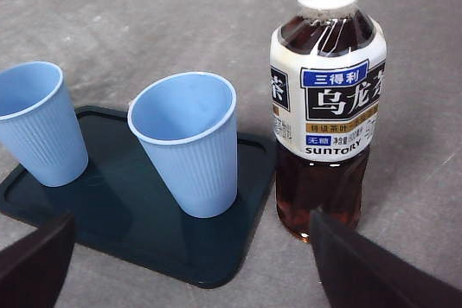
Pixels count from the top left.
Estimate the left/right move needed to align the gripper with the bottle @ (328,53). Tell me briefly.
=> Roughly 6.8 cm right for the bottle @ (328,53).
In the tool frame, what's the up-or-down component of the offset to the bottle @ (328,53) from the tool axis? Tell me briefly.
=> Estimate: 3.7 cm up.
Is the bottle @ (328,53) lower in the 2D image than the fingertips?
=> No.
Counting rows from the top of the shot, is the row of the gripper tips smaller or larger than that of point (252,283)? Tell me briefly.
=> The row number is smaller for the gripper tips.
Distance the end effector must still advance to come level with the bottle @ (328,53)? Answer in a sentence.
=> That'd be 9.5 cm.
